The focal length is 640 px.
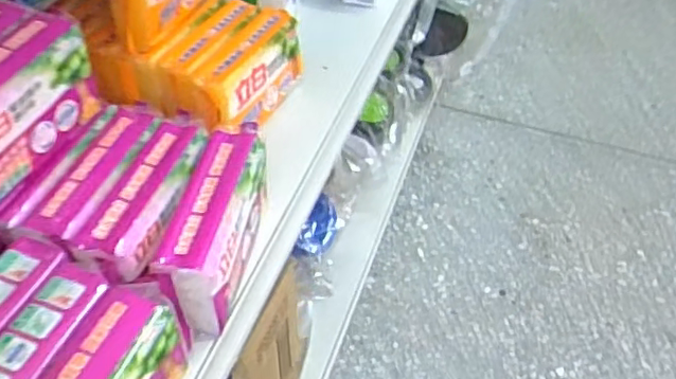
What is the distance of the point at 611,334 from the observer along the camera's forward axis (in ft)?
3.610

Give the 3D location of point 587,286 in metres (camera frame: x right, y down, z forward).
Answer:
(0.461, 0.179, 1.176)

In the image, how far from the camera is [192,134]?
1.358ft

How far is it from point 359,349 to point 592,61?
1.073 m

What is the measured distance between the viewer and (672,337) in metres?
1.092

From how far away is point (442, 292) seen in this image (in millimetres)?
1156

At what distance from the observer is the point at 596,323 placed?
3.684 feet

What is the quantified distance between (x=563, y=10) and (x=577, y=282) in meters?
0.955

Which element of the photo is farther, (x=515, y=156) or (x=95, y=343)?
(x=515, y=156)

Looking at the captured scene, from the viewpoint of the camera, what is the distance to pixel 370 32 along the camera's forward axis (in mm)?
637

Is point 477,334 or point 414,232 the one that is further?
point 414,232

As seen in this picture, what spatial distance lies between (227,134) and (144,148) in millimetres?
53

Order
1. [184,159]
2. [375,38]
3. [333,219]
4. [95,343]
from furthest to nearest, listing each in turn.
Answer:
[333,219] > [375,38] > [184,159] > [95,343]

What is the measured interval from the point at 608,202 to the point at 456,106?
0.425 meters

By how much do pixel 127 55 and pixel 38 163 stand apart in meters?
0.126

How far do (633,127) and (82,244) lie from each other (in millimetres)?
1429

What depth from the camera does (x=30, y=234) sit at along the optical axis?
14.16 inches

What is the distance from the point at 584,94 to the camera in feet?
5.122

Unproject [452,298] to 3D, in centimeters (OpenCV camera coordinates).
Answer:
(20.8, 19.6, 115.0)

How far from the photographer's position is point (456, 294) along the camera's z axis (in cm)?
115.4

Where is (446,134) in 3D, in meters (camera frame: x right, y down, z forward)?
(0.246, -0.124, 1.442)

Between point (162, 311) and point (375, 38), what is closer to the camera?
point (162, 311)

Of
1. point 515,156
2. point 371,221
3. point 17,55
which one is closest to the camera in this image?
point 17,55
